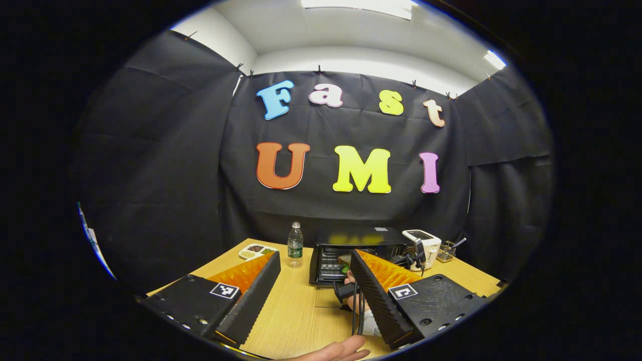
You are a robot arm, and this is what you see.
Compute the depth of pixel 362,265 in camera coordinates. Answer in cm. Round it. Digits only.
11
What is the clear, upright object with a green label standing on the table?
It is a plastic bottle.
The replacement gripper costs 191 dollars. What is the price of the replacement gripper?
191 dollars
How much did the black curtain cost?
Can't tell from the photo.
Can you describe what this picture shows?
A fisheye view shows a two-jawed gripper over a wooden table with various items on it, a hand at the bottom edge, and colorful letters on a black curtain behind.
